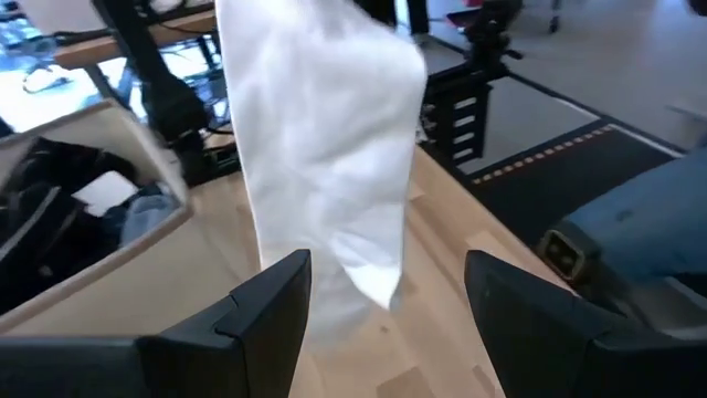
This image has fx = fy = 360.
Check which of pixel x=271, y=307 and pixel x=192, y=192 is farther from the camera.
(a) pixel x=271, y=307
(b) pixel x=192, y=192
Answer: b
Is it pixel x=98, y=180 or pixel x=266, y=375 that's closer to the camera?
(a) pixel x=266, y=375
(b) pixel x=98, y=180
Answer: a
Estimate the distance from the camera to pixel x=280, y=294.
(a) 13.6 cm
(b) 4.1 cm
(c) 7.4 cm
Answer: c
Which of pixel x=120, y=244 and pixel x=653, y=28 is at the front, depth-wise?
(a) pixel x=653, y=28
(b) pixel x=120, y=244
Answer: b
Can you estimate how far pixel x=653, y=28 is from pixel x=271, y=307?
(a) 627.7 cm
(b) 1120.9 cm
(c) 351.6 cm
Answer: c
I'm wondering how far pixel x=98, y=180 is from pixel x=280, y=294.
(a) 82.6 cm
(b) 19.2 cm
(c) 39.8 cm
Answer: c
